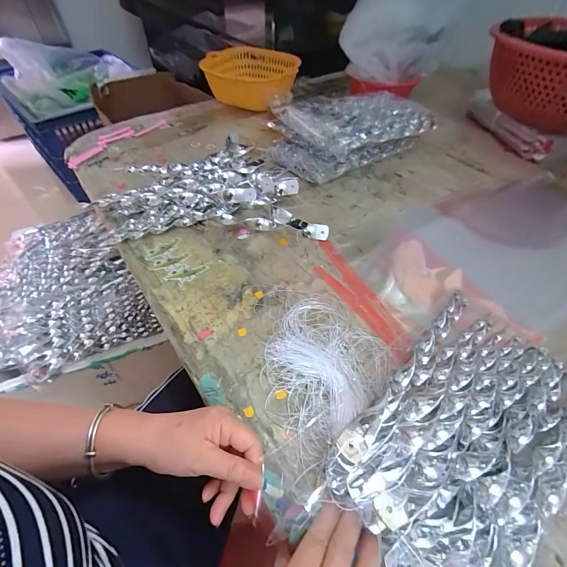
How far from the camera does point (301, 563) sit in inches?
9.17

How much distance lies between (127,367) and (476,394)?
0.75 meters

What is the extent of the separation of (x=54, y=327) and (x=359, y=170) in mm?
782

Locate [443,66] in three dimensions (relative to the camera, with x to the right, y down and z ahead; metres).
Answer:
(0.458, -0.624, 0.912)

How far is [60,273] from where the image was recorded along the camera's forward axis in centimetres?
82.5

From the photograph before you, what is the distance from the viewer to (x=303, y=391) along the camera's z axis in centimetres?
35.4

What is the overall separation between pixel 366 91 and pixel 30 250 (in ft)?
3.33

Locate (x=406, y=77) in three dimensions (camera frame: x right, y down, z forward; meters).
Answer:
(0.328, -0.548, 0.846)

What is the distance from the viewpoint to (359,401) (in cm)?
34.6

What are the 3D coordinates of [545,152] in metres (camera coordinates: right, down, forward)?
(0.571, -0.284, 0.691)

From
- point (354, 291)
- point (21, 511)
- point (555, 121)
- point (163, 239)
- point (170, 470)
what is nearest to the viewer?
point (21, 511)

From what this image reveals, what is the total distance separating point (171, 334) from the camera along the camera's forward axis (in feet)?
1.33

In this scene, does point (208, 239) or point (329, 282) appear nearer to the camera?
point (329, 282)

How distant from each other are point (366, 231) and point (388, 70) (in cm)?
60.5

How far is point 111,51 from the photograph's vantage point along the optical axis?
1819 mm

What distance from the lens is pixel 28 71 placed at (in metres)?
1.59

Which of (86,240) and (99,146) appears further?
(86,240)

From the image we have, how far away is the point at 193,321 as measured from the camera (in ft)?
1.37

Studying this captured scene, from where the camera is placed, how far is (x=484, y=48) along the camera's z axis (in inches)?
35.54

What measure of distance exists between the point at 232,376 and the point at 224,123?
682 millimetres

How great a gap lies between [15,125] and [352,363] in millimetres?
2505

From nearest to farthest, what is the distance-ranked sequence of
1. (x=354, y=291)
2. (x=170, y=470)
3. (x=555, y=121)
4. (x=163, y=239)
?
(x=170, y=470), (x=354, y=291), (x=163, y=239), (x=555, y=121)
